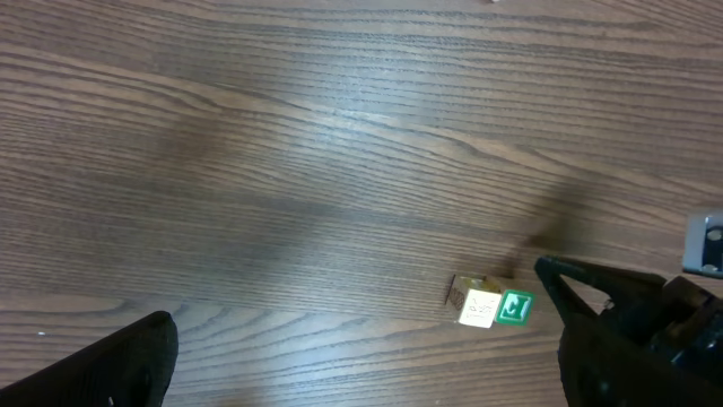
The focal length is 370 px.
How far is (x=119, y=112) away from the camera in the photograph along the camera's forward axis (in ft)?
0.784

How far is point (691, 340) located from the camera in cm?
20.9

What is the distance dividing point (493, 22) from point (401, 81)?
85mm

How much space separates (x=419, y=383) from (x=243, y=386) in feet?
0.508

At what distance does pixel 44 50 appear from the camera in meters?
0.224

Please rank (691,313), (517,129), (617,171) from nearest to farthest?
(691,313), (517,129), (617,171)

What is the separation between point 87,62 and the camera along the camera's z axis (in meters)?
0.230

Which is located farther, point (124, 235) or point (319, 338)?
point (319, 338)

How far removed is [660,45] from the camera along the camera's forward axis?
0.309m

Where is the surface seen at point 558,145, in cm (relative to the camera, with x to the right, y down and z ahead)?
(16.6, -5.0, 31.0)

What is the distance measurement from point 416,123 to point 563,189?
0.149 metres

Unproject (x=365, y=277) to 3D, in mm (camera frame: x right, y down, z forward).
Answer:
(1, 60, 300)

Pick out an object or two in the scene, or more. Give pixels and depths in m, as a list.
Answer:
- green block (516, 308): 0.302 m
- pale block (480, 308): 0.294 m

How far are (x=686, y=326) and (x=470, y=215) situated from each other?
0.151 metres

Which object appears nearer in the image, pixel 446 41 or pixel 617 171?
pixel 446 41

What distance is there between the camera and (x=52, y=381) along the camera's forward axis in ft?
0.198

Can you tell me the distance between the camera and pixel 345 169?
0.278 m

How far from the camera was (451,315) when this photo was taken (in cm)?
32.6
